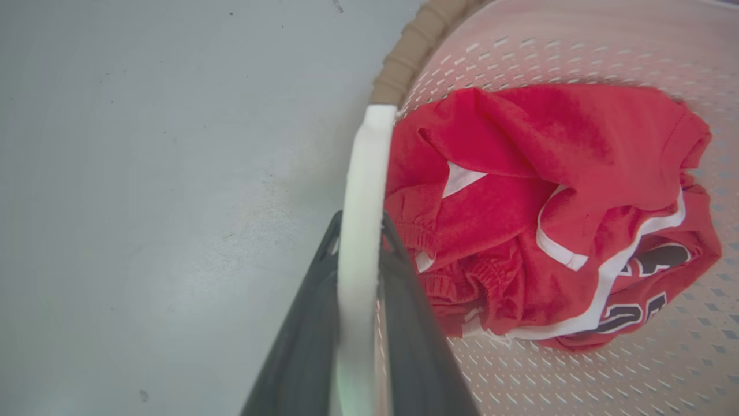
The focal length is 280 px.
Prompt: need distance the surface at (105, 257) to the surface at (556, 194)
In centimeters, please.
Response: 42.0 centimeters.

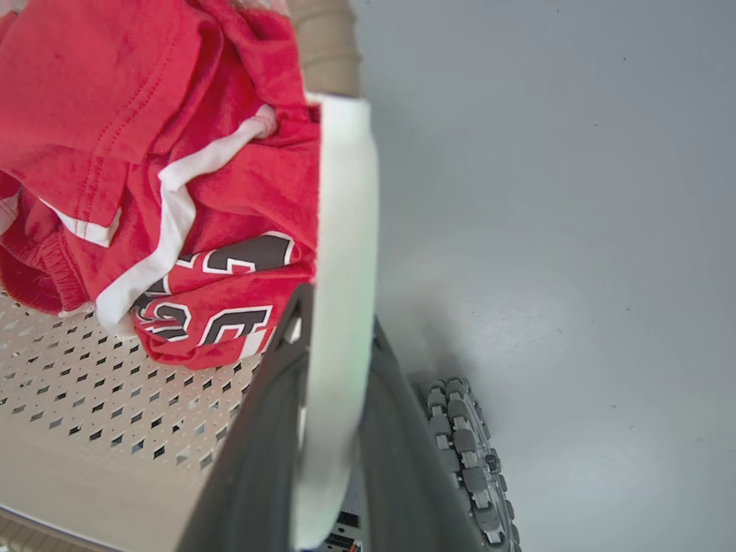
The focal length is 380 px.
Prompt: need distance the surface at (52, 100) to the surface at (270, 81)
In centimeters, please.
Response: 10.6 centimeters.

